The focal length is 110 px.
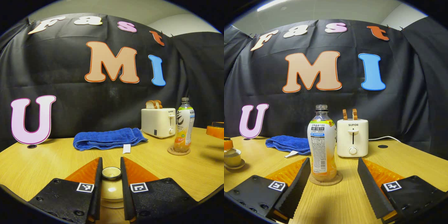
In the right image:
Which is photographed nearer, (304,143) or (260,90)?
(304,143)

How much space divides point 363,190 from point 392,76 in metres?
0.380

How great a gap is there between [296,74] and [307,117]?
187 millimetres

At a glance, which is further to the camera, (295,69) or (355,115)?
(295,69)

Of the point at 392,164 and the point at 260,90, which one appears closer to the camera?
the point at 392,164

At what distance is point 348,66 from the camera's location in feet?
1.090

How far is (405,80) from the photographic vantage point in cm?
29.4

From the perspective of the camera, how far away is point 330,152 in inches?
4.36

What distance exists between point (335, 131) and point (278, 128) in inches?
13.08

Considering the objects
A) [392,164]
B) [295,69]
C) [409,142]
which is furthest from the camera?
[295,69]

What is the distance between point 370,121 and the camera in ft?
1.044

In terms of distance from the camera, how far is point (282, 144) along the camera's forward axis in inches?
9.59

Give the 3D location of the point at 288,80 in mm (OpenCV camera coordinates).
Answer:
(-177, -137, 345)

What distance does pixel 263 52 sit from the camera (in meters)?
0.381

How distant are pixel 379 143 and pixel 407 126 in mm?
121

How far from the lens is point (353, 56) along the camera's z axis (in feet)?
1.091

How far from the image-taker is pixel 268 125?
1.177 ft

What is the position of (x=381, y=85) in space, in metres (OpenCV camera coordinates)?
(0.152, -0.102, 0.317)

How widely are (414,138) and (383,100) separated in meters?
0.193

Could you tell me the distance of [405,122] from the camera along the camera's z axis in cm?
29.1

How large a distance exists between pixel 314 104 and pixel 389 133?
275mm

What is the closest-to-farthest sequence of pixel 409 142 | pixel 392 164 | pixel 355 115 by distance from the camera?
pixel 392 164 → pixel 355 115 → pixel 409 142

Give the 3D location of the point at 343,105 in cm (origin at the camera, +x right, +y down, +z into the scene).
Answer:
(2.5, -2.3, 33.5)
